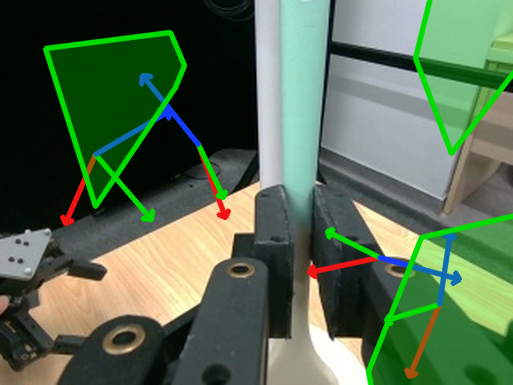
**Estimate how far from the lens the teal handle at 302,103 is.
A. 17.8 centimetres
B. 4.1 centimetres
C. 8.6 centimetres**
C

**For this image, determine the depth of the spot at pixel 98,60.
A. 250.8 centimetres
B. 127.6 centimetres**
B

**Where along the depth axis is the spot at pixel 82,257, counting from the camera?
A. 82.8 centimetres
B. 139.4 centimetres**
B

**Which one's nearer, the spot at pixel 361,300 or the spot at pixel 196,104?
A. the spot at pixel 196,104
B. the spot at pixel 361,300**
B

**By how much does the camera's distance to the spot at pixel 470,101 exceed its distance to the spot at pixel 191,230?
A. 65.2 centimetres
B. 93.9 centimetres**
A

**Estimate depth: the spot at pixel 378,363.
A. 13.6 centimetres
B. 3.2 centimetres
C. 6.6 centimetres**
C

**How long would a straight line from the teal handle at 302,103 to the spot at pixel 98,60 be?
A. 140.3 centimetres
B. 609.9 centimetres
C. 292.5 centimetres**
A

